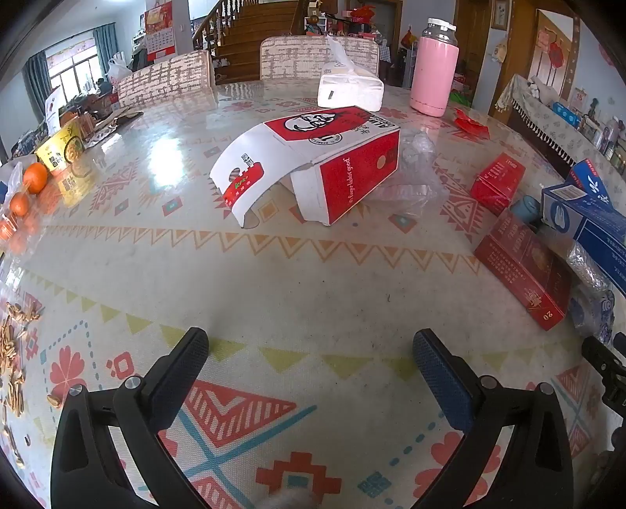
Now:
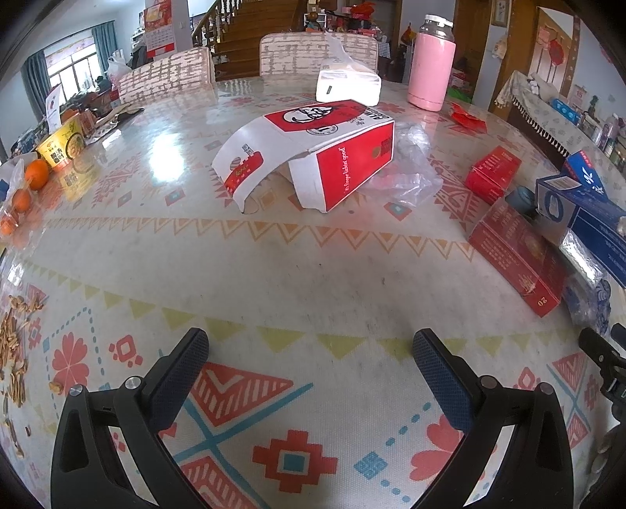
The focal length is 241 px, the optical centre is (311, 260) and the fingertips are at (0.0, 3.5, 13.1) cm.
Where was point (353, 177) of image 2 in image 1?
[357, 188]
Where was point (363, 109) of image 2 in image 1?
[368, 116]
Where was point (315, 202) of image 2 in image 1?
[318, 214]
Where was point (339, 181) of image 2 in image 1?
[342, 193]
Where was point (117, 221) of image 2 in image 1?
[113, 231]
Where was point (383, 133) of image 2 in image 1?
[388, 142]
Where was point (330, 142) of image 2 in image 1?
[334, 153]
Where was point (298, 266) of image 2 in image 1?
[300, 283]
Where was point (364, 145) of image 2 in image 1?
[369, 155]
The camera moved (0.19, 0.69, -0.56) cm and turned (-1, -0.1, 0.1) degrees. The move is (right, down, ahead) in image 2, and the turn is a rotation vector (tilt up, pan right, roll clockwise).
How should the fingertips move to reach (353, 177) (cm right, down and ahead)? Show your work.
Same point in image 1: (357, 188)
Lens distortion: small
Corrected for the turn = (357, 188) rotated by (1, 0.1, -0.1) degrees = (358, 183)
Shift in y = 183 − 177 = 6 px, too small to triangulate
Estimated depth ≈ 15.5 cm
Right of the camera ≈ 2.8 cm
Down from the camera ≈ -5.6 cm
From the fingertips = (right, down, depth) − fingertips = (2.8, -5.6, 15.5) − (0.0, 3.5, 13.1) = (2.8, -9.1, 2.4) cm
Between the fingers? no
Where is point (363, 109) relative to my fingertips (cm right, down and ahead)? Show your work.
Same point in image 1: (368, 116)
Lens distortion: too large to triangulate
Estimated depth ≈ 15.3 cm
Right of the camera ≈ 3.9 cm
Down from the camera ≈ -11.4 cm
From the fingertips = (right, down, depth) − fingertips = (3.9, -11.4, 15.3) − (0.0, 3.5, 13.1) = (3.9, -14.9, 2.2) cm
Between the fingers? no
